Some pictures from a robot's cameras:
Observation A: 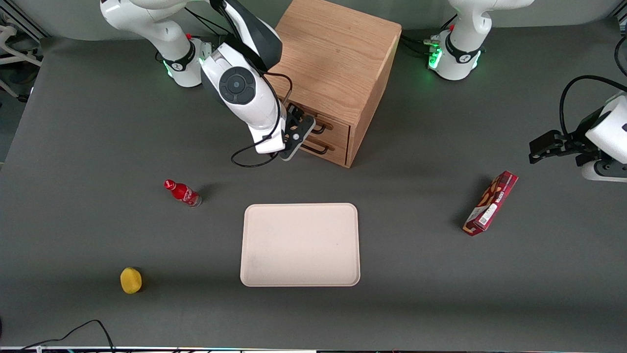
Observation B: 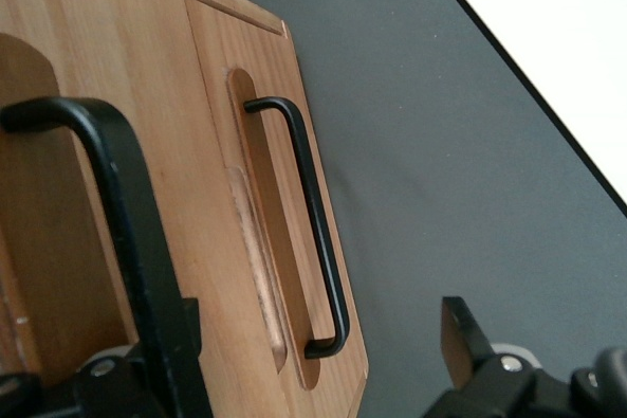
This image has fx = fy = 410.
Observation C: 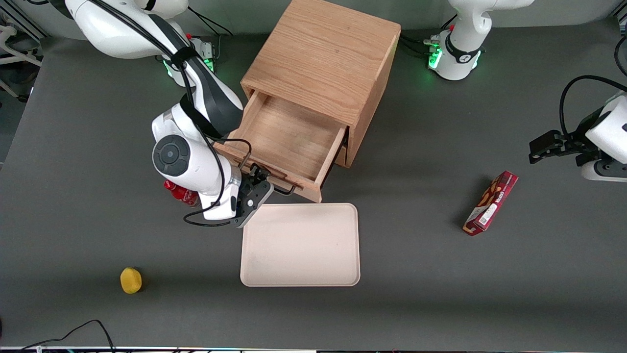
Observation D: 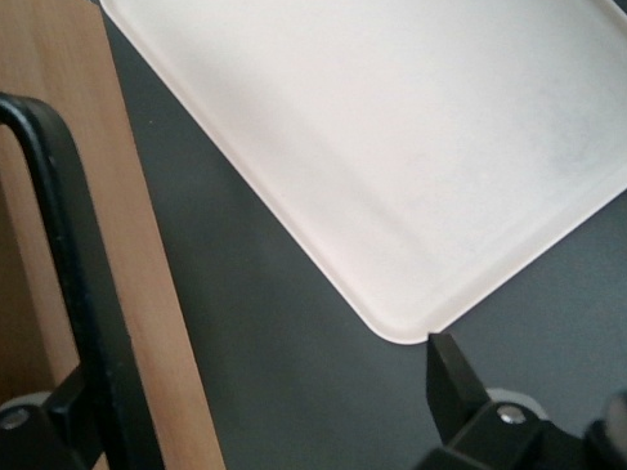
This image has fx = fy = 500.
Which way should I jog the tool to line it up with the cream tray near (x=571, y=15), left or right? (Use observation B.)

right

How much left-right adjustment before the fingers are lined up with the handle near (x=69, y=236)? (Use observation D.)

2 inches to the left

